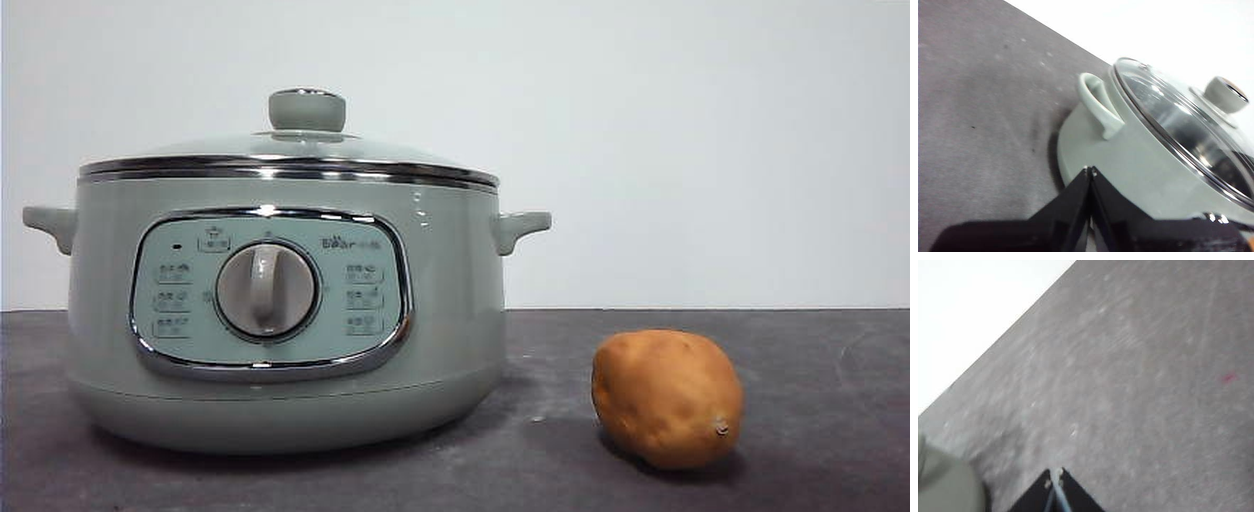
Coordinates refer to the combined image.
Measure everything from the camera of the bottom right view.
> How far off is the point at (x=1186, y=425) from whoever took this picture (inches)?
Somewhere near 10.9in.
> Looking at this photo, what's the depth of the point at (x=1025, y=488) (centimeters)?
The point at (x=1025, y=488) sits about 37.9cm away.
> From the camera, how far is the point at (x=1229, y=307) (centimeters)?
Approximately 32.4cm.
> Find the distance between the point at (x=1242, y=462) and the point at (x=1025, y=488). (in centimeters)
Around 22.4cm.
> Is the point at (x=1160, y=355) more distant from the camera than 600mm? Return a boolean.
false
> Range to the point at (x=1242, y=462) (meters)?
The camera is 0.229m from the point at (x=1242, y=462).
